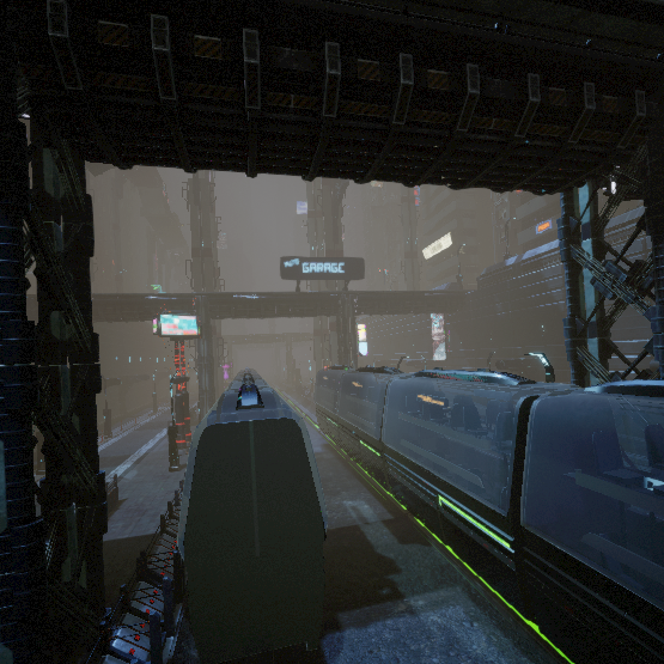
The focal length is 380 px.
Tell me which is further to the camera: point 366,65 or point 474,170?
point 474,170

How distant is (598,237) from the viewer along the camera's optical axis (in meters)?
11.5

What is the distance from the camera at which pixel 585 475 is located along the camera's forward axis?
20.9ft

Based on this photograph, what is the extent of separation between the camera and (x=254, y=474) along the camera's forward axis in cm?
770

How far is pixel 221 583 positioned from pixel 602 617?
6.75 m

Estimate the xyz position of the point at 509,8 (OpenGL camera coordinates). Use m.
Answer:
(3.27, 5.91, -7.24)

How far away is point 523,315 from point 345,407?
18.5 meters

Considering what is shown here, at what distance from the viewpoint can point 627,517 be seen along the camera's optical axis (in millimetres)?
7998

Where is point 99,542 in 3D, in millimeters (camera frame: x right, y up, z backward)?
(-4931, -4500, -8119)

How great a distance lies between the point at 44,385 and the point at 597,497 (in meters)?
11.8

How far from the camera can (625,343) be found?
23.2m

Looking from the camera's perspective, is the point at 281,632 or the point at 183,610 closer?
the point at 281,632

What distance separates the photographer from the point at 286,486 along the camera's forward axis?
781 cm

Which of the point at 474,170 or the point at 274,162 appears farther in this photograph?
the point at 474,170

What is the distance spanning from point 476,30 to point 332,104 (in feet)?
10.0

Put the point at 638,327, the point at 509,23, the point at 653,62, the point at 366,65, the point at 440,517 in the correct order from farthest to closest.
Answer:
the point at 638,327 > the point at 440,517 > the point at 653,62 > the point at 509,23 > the point at 366,65

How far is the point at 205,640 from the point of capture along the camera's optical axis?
7.25m

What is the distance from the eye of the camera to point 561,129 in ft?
26.6

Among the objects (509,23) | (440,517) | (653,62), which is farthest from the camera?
(440,517)

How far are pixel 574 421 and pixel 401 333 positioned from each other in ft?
164

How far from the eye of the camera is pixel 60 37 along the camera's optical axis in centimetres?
582

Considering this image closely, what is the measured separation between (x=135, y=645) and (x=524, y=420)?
9121mm

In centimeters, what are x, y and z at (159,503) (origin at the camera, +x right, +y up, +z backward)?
(-744, -744, -1651)
